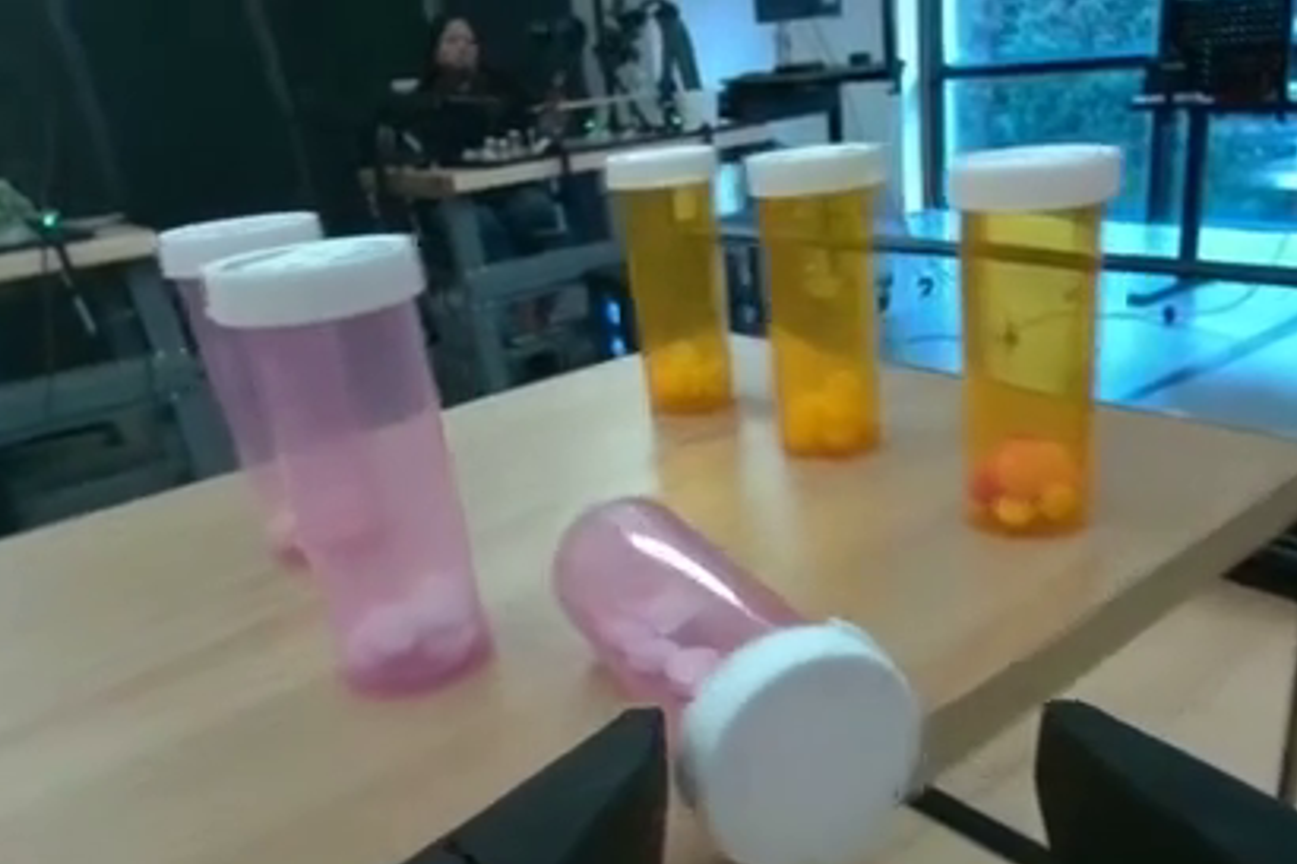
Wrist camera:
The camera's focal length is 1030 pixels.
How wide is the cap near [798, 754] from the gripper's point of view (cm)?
~2.5 cm.
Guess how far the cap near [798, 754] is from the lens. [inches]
~4.2 in.
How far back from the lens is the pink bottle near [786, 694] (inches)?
~4.1 in.
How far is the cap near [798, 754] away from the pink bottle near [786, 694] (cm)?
~0.7 cm.
